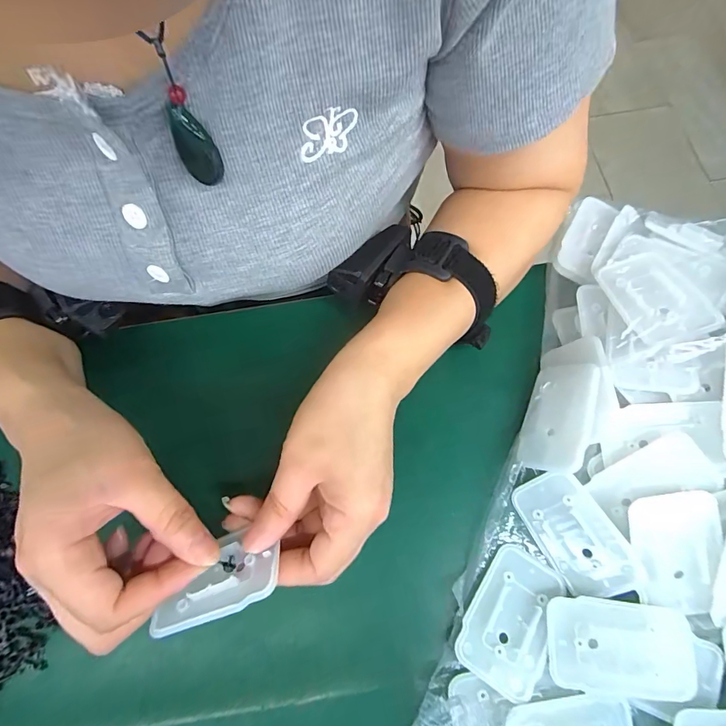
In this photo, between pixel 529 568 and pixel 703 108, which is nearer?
pixel 529 568

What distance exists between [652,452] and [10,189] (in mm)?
348

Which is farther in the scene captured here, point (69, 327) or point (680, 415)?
point (69, 327)

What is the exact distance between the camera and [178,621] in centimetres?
19.2

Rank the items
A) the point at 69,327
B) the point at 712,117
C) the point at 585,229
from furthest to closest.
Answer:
1. the point at 712,117
2. the point at 585,229
3. the point at 69,327

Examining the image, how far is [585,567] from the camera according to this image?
224mm

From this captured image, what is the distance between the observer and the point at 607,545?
8.51 inches

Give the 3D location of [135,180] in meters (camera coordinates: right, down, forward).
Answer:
(-0.098, -0.079, 0.173)

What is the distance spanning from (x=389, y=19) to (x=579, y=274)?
0.21m

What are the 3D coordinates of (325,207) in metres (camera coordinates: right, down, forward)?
(-0.019, -0.079, 0.203)

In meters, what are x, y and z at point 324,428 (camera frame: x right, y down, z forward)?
(-0.018, 0.031, 0.190)

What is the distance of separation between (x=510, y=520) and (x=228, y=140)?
252mm

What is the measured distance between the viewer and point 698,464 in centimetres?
21.4

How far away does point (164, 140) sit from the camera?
0.17 m

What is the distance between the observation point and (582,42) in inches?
7.13

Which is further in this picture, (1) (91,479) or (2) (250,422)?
(2) (250,422)

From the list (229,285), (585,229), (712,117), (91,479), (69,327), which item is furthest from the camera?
(712,117)

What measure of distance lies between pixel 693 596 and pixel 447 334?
186mm

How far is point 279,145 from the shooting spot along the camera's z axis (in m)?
0.17

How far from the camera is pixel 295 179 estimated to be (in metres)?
0.19

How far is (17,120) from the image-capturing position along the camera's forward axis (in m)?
0.16

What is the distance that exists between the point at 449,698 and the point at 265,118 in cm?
29.5

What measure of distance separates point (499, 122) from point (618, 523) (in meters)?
0.22
